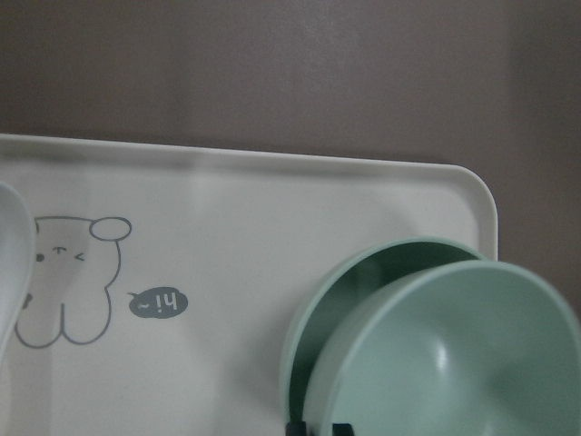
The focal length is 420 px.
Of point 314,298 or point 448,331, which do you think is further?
point 448,331

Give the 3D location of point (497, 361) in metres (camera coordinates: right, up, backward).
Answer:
(0.097, -0.066, -0.198)

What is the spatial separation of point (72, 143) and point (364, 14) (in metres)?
0.18

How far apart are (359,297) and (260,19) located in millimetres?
164

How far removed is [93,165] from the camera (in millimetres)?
208

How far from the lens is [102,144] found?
205 millimetres

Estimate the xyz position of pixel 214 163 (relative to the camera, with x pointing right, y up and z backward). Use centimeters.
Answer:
(-4.1, 3.1, -22.5)

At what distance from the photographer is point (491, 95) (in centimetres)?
28.4

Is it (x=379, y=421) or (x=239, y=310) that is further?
(x=239, y=310)

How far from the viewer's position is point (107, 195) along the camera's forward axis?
21.0cm

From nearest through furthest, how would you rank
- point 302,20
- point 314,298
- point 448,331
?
1. point 314,298
2. point 448,331
3. point 302,20

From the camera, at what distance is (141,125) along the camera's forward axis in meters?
0.22

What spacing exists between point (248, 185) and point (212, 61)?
7.0 cm

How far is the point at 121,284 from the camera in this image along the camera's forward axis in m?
0.21

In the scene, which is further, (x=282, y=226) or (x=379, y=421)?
(x=282, y=226)

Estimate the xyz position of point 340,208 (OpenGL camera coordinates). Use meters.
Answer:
(0.029, 0.007, -0.248)

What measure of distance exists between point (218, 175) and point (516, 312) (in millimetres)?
160

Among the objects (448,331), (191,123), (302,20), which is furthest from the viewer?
(302,20)

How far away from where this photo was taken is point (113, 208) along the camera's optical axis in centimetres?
21.1

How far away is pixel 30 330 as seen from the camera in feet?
0.65

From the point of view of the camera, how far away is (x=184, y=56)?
0.23m

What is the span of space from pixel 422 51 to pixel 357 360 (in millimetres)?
196
